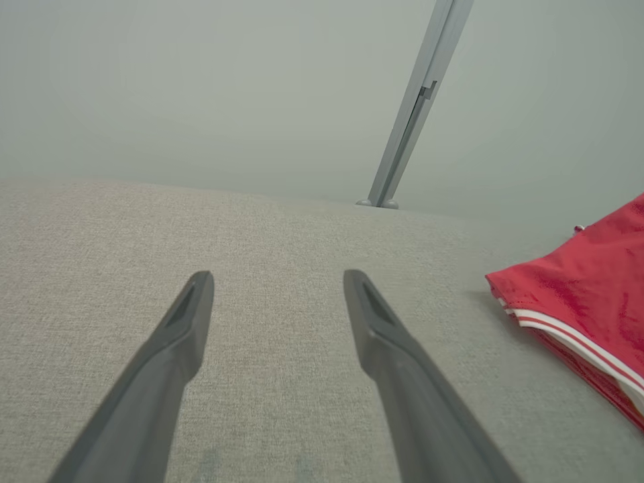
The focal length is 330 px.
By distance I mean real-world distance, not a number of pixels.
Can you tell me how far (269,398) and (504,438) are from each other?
0.147 m

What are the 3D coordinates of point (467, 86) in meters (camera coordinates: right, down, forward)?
(0.289, -0.309, 0.679)

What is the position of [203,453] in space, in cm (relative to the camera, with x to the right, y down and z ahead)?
(-6.0, 10.9, 16.4)

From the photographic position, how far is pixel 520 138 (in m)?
0.774

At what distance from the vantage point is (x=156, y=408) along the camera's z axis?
0.063 meters

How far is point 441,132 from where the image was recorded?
73.2 cm

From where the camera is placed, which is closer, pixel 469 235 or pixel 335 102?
pixel 469 235

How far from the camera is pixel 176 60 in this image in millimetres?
534

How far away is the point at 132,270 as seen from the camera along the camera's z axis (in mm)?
252

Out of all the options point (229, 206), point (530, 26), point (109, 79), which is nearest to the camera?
point (229, 206)

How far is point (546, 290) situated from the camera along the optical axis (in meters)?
0.297

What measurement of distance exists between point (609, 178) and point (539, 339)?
83.8cm

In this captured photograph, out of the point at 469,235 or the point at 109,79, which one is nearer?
the point at 469,235

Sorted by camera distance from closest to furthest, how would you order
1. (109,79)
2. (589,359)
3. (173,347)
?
(173,347) → (589,359) → (109,79)

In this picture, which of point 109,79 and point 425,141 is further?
point 425,141

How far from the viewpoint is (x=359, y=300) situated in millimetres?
92

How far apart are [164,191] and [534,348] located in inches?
15.98

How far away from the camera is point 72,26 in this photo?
46.9cm

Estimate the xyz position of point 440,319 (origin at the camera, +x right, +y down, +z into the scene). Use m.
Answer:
(0.097, 0.065, 0.286)

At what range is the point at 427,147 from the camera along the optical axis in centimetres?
74.8

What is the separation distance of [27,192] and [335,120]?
519 millimetres

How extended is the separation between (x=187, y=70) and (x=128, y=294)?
1.550 feet

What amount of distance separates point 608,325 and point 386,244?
192mm
